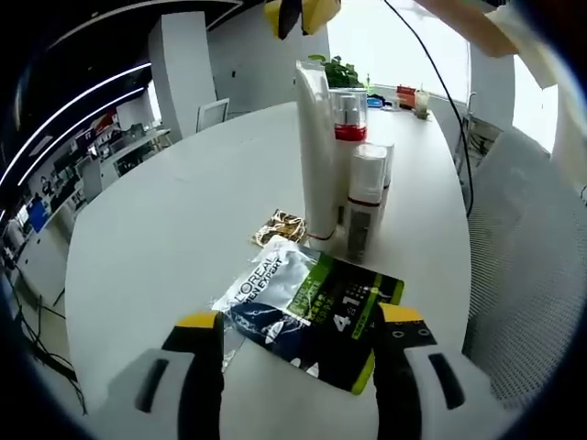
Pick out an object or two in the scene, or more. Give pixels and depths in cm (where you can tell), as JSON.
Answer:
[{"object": "small gold packet", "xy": [282, 225], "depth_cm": 25.6}, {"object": "red band", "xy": [350, 134]}, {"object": "white table", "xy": [165, 229], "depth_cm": 27.9}, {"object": "shorter white pump bottle", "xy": [364, 197], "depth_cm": 14.5}, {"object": "tall white tube", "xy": [316, 151], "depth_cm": 14.0}]

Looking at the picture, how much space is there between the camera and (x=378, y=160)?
129 millimetres

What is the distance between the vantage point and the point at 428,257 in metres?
0.189

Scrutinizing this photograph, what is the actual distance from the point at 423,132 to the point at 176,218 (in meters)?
0.847

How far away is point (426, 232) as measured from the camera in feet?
0.717

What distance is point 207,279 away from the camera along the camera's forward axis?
200 millimetres

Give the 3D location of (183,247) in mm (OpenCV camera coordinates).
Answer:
(-163, 41, 242)

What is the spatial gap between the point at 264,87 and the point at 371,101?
2083 mm

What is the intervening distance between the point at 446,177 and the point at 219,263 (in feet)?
1.485

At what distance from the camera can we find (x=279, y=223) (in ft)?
0.857

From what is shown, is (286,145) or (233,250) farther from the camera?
(286,145)

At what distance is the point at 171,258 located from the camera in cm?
22.9

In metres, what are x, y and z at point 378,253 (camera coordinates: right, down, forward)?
(0.093, 0.039, 0.207)

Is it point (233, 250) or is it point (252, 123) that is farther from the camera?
point (252, 123)

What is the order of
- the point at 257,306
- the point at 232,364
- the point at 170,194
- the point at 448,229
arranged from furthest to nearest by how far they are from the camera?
the point at 170,194 → the point at 448,229 → the point at 257,306 → the point at 232,364

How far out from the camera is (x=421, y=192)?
0.286m

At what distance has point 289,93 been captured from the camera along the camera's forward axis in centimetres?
233.4

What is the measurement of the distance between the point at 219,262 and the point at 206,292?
1.71 inches
